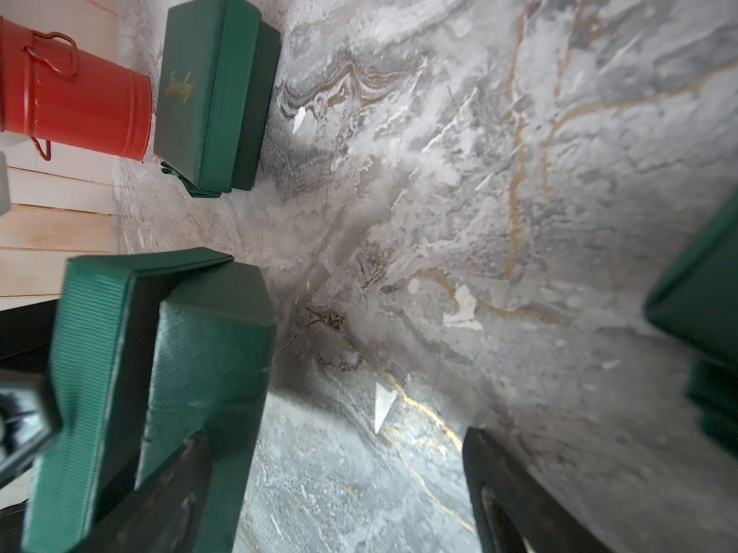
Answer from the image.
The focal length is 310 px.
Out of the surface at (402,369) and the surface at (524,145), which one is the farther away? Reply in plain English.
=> Given the surface at (402,369) and the surface at (524,145), the farther one from the lens is the surface at (402,369).
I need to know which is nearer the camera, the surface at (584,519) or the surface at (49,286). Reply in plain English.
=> Between the surface at (49,286) and the surface at (584,519), the nearer to the camera turns out to be the surface at (584,519).
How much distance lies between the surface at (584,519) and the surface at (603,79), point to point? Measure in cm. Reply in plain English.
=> The surface at (584,519) and the surface at (603,79) are 10.3 cm apart.
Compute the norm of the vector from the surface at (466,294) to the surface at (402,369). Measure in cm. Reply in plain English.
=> Taking depth into account, the surface at (466,294) and the surface at (402,369) are 3.6 cm apart.
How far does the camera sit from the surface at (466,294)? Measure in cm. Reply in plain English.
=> The image puts the surface at (466,294) at a depth of 10.3 cm.
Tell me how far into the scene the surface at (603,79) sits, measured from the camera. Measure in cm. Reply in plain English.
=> From the lens, the surface at (603,79) is about 8.1 cm away.
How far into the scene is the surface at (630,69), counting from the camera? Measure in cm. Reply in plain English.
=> The camera sees the surface at (630,69) at a depth of 7.8 cm.
